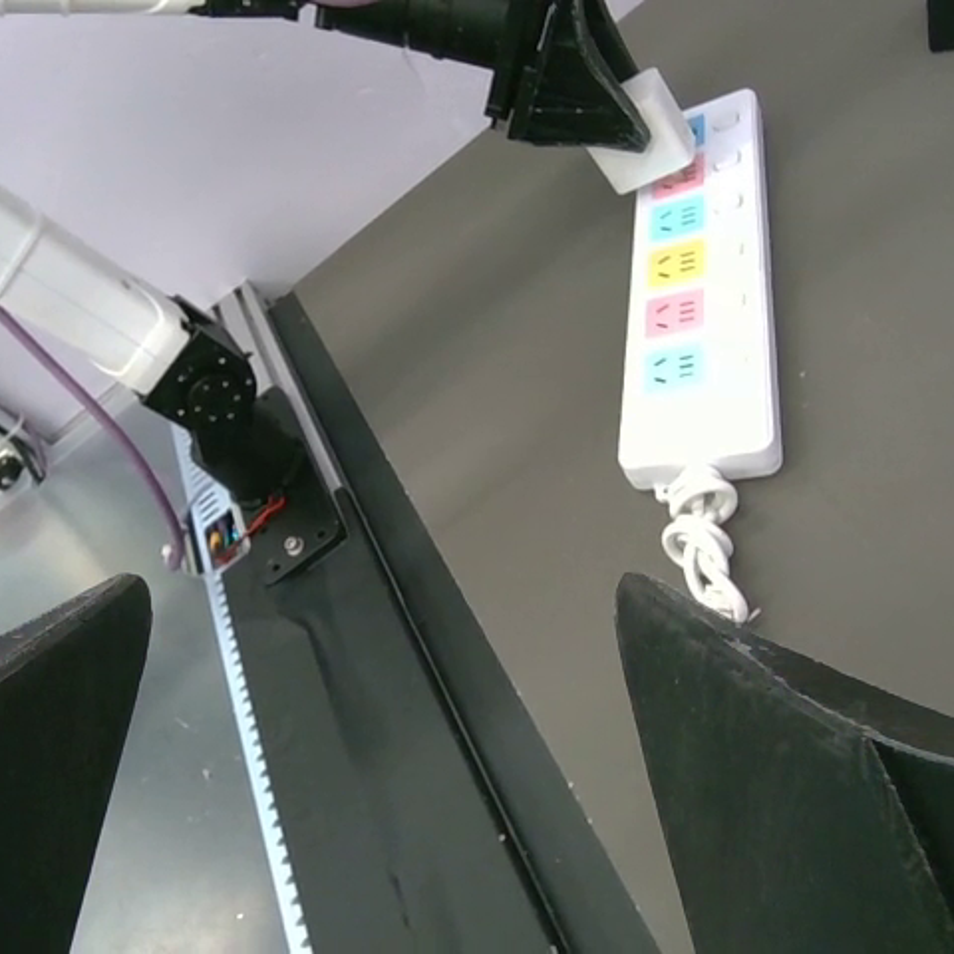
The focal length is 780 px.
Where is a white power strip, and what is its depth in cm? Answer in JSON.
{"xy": [700, 376], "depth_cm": 41.9}
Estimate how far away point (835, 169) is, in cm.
48.5
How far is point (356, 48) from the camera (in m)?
0.73
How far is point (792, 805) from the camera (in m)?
0.08
